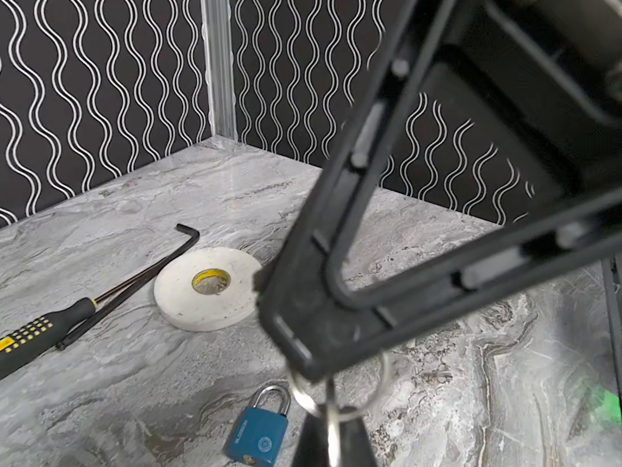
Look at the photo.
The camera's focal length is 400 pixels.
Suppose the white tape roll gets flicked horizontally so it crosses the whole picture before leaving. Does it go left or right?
right
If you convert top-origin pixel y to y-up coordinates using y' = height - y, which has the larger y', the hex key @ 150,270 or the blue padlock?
the hex key
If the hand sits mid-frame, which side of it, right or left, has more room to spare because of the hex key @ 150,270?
right
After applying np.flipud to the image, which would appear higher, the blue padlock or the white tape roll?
the blue padlock
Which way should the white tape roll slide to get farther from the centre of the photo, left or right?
left
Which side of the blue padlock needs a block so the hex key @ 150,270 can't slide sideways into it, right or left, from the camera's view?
left
